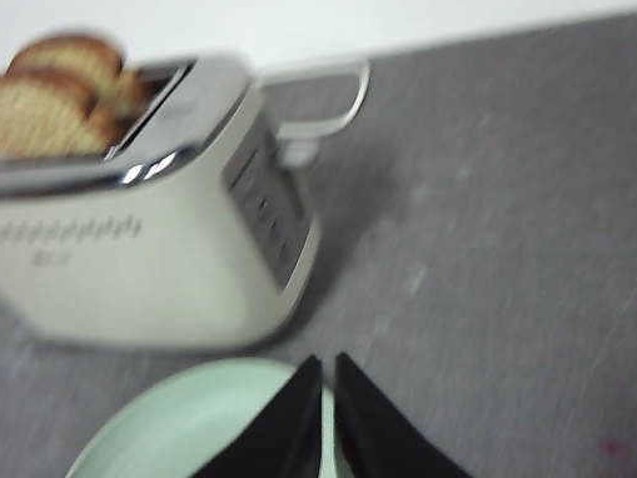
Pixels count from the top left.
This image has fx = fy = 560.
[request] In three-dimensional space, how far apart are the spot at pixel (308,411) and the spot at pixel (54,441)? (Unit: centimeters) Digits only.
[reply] 39.2
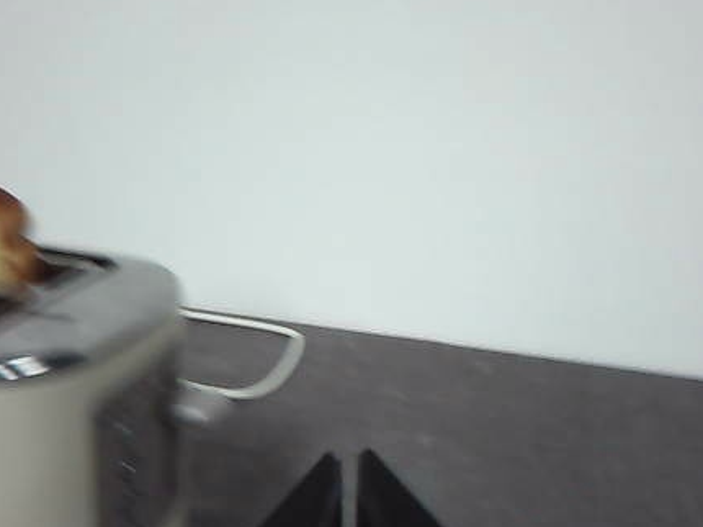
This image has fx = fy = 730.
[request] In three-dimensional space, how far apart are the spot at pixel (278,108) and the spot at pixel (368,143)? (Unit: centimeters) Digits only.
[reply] 9.4
